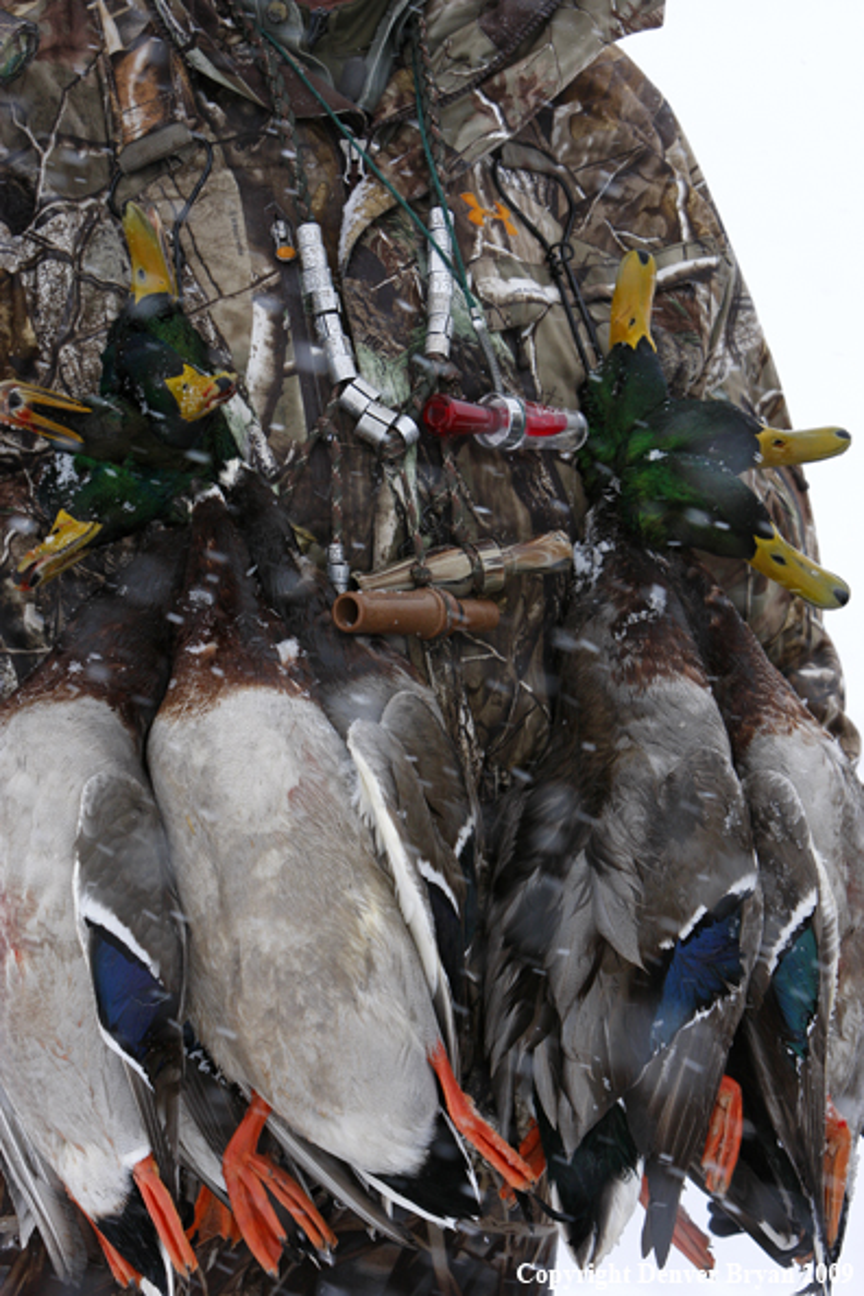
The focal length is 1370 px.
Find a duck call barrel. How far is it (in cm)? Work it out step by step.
Location: (413, 614)
Edges: (334, 612), (500, 614)
Apparent size = √((500 − 334)² + (614 − 612)²) = 166 px
Real size ≈ 10.0 cm
Depth = focal length × real size ÷ apparent size = 1370 × 10.0 ÷ 166 = 82.5 cm
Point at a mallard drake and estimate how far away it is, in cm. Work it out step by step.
Location: (293, 921)
Edges: (201, 502), (372, 1183)
Apparent size = √((372 − 201)² + (1183 − 502)²) = 702 px
Real size ≈ 38.1 cm
Depth = focal length × real size ÷ apparent size = 1370 × 38.1 ÷ 702 = 74.4 cm
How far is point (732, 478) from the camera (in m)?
0.904
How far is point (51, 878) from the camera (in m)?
0.719
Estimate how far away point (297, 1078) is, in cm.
72.4
